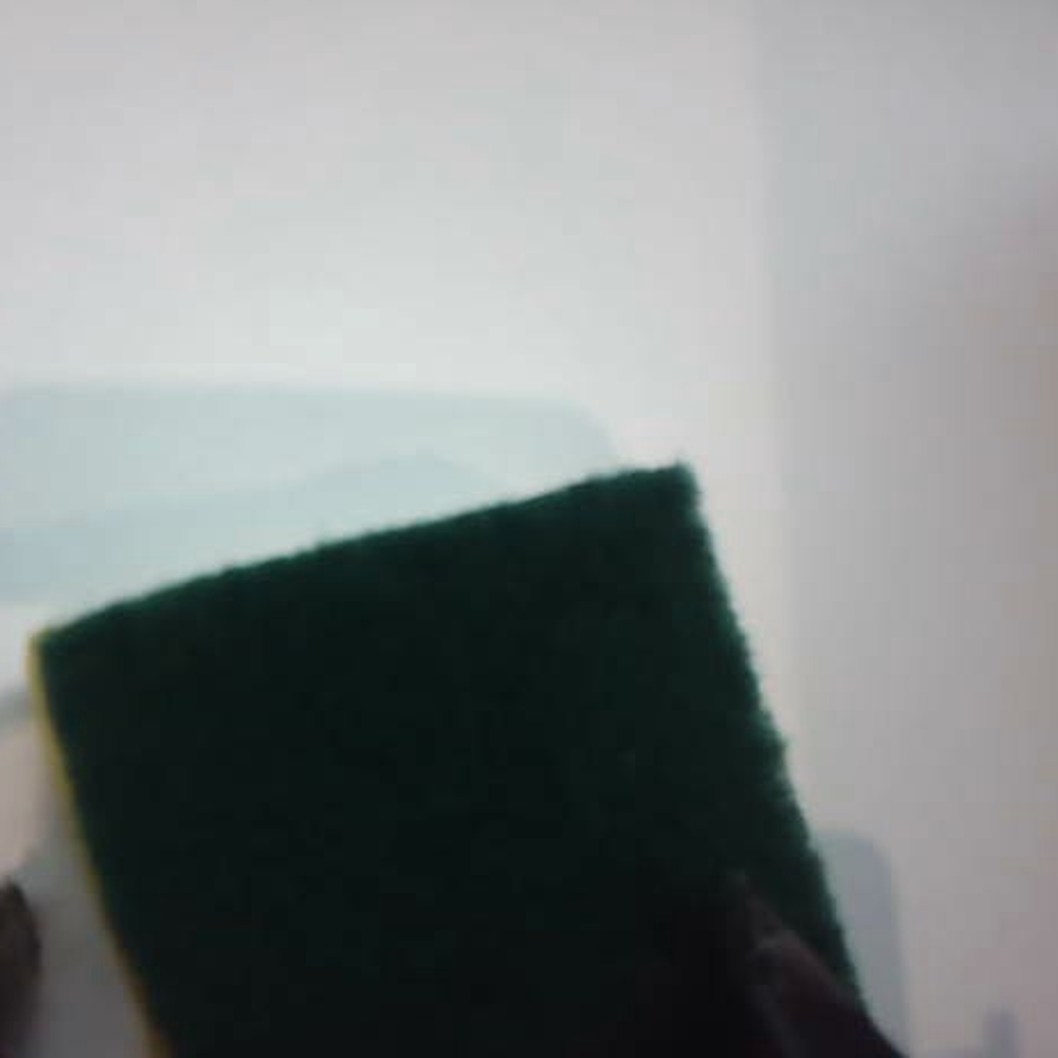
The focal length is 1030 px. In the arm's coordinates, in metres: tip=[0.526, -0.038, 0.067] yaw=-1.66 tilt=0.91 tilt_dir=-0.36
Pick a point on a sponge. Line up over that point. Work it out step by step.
Sponge: at (433, 762)
Spot straight below the gripper: (370, 927)
Offset right in the picture: about 0.004 m
Offset up in the picture: about 0.014 m
Picture right, in the arm's axes = (cos(yaw), sin(yaw)) = (cos(-1.66), sin(-1.66)) = (-0.089, -0.996)
Picture up, in the arm's axes = (-sin(yaw), cos(yaw)) = (0.996, -0.089)
Move = offset right * picture right + offset up * picture up = 0.004 * (-0.089, -0.996) + 0.014 * (0.996, -0.089) = (0.014, -0.005) m
New position = tip + move = (0.526, -0.038) + (0.014, -0.005) = (0.540, -0.043) m
Length of the move = sqrt(0.014^2 + (-0.005)^2) = 0.015 m
Lined up to begin with (within 0.02 m)? 0.015 < 0.02, so yes
